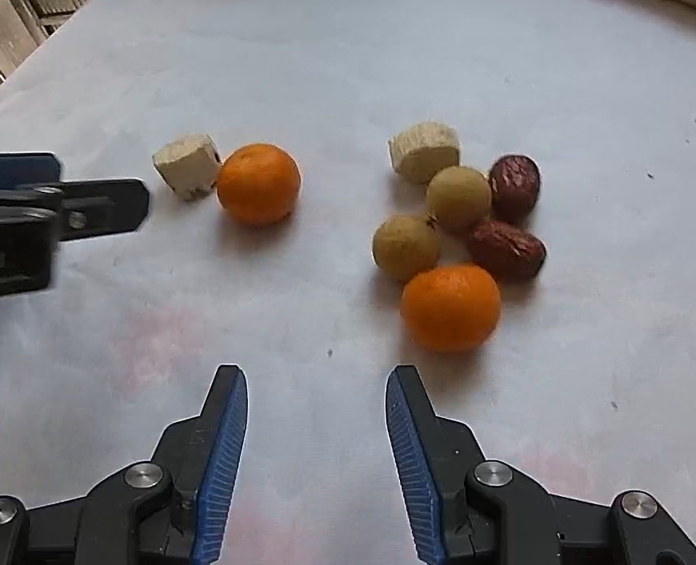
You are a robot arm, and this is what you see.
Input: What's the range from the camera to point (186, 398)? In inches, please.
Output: Roughly 6.6 in from the viewpoint.
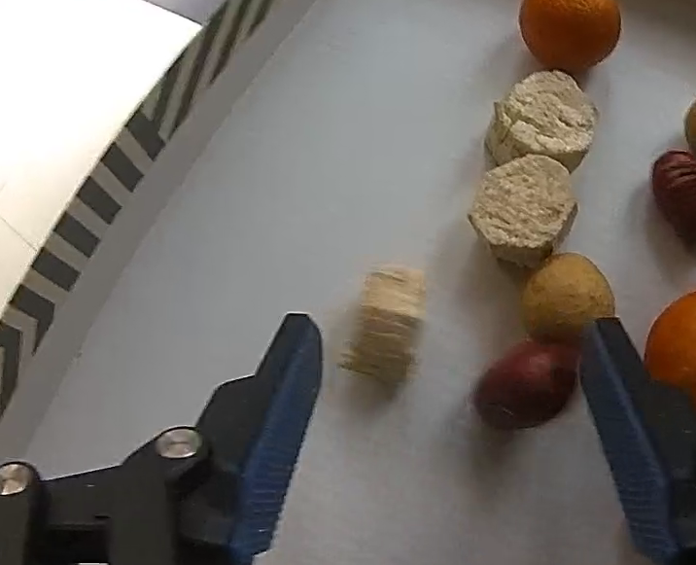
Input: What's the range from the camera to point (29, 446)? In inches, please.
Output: Roughly 6.2 in from the viewpoint.
